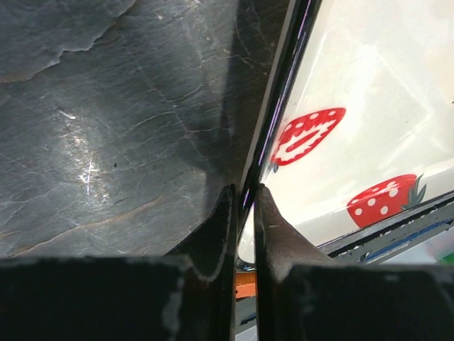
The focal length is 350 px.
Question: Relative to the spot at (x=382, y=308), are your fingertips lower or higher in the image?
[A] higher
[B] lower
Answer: A

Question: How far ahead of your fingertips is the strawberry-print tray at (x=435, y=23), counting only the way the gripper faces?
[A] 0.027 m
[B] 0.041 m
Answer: B

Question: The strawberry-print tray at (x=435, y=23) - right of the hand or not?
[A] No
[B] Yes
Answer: B

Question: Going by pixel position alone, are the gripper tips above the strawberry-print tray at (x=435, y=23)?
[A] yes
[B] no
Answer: B

